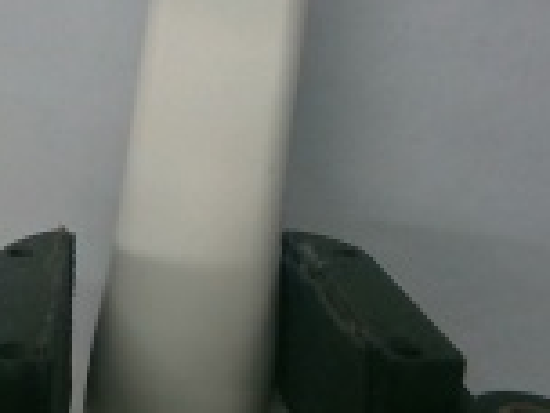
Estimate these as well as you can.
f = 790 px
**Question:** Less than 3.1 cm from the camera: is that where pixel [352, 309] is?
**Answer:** No

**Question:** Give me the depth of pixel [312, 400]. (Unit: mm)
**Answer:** Approximately 82 mm.

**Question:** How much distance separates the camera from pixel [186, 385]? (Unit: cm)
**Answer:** 9.3 cm or so.

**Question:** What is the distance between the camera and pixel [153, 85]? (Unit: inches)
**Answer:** Close to 3.8 in.

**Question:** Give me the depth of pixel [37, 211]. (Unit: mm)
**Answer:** Its depth is about 116 mm.

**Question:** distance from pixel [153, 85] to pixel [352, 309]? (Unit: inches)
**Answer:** 1.5 in

